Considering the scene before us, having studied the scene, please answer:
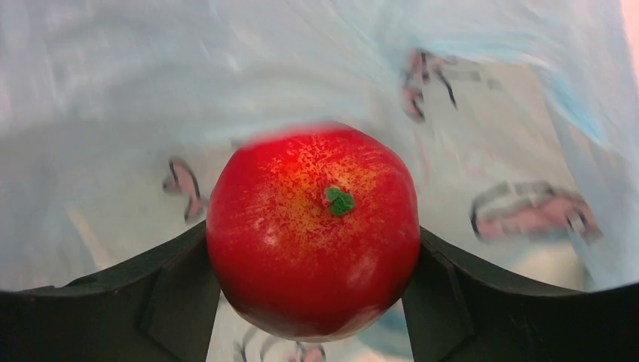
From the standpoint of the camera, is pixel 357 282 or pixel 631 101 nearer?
pixel 357 282

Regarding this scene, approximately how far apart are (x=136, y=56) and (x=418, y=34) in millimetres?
188

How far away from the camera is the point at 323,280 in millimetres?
91

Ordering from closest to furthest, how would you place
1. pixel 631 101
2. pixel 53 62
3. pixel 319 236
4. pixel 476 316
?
pixel 476 316
pixel 319 236
pixel 631 101
pixel 53 62

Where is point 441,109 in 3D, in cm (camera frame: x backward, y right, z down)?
(-20.9, 8.0, -4.5)

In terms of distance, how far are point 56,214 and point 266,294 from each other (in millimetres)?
230

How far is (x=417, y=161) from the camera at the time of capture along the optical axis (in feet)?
0.698

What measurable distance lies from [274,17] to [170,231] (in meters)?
0.162

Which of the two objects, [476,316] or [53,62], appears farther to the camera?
[53,62]

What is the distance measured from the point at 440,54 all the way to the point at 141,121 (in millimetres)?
204

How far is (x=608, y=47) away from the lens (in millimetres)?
197

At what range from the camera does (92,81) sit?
0.224 metres

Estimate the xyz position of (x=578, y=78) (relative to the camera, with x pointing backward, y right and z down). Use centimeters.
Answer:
(-20.1, 16.2, -6.4)

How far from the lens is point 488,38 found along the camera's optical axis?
0.205 metres

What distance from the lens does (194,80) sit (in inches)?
8.63

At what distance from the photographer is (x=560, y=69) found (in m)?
0.202

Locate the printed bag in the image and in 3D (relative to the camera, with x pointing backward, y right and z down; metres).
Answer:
(112, 90), at (-0.223, -0.141, -0.062)

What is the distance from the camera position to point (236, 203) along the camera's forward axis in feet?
0.316
